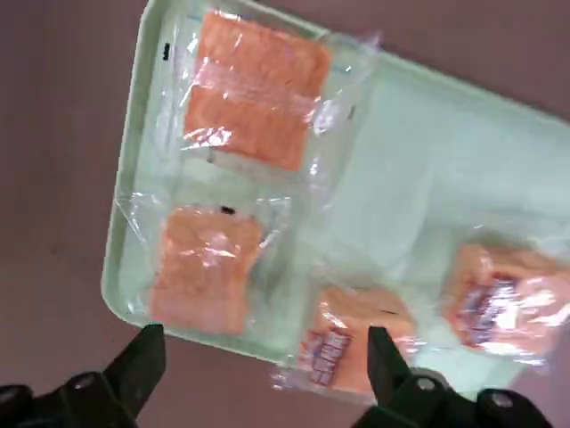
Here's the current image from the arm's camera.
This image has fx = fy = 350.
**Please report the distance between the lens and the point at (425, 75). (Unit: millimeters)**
223 mm

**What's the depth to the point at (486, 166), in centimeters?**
25.5 cm

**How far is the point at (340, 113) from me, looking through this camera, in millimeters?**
242 mm

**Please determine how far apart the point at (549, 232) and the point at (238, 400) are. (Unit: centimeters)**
32.4 cm

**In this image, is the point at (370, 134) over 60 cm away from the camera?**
nope

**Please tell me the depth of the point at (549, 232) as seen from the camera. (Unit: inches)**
10.8 in

